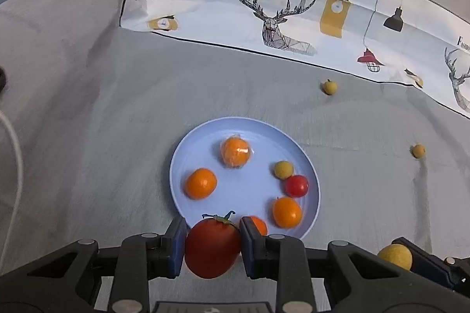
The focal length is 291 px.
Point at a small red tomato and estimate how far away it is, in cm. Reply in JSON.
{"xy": [296, 186], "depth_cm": 36.3}
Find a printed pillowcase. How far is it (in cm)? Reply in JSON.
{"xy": [300, 10], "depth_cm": 59.2}
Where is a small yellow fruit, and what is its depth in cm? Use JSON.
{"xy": [283, 169], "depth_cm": 37.8}
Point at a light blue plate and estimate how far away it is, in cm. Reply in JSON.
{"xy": [246, 193], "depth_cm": 36.5}
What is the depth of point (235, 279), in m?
0.305
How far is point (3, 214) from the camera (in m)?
0.195
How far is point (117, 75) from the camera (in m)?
0.438
